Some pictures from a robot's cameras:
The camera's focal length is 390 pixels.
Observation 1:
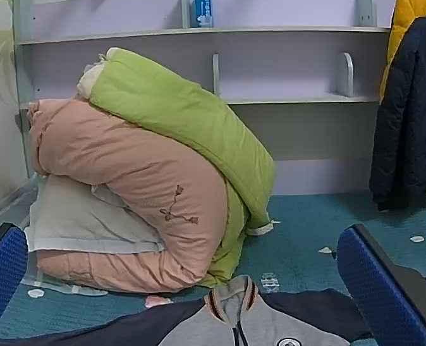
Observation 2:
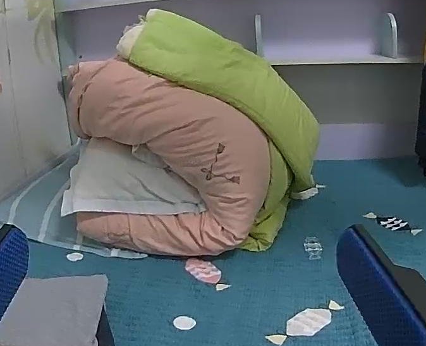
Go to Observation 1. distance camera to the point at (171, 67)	1429 millimeters
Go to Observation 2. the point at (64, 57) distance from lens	1460 millimeters
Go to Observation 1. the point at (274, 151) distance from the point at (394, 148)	501 millimeters
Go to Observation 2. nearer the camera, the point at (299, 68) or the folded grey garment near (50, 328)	the folded grey garment near (50, 328)
